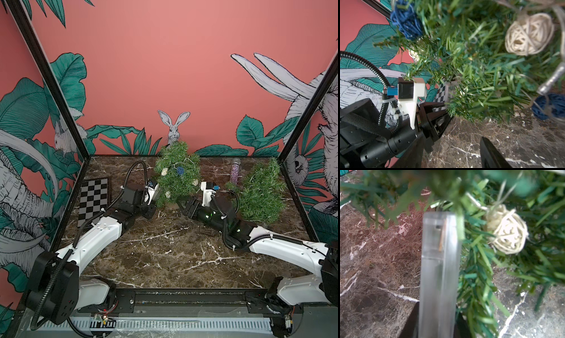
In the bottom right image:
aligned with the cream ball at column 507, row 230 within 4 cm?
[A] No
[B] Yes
A
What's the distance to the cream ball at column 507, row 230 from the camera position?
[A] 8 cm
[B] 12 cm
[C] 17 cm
A
